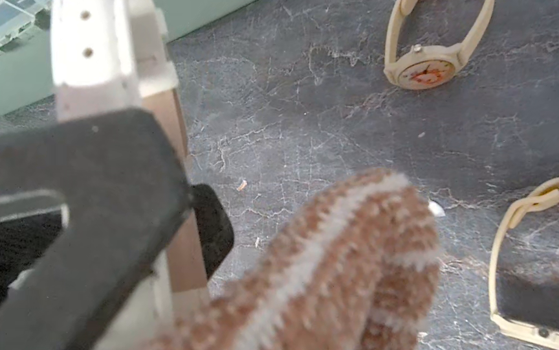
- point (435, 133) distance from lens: 264 mm
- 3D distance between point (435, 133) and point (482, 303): 89 mm
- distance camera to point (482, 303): 239 mm
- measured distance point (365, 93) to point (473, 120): 63 mm
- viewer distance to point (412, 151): 268 mm
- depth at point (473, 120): 257 mm
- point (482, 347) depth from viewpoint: 236 mm
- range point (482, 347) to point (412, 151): 103 mm
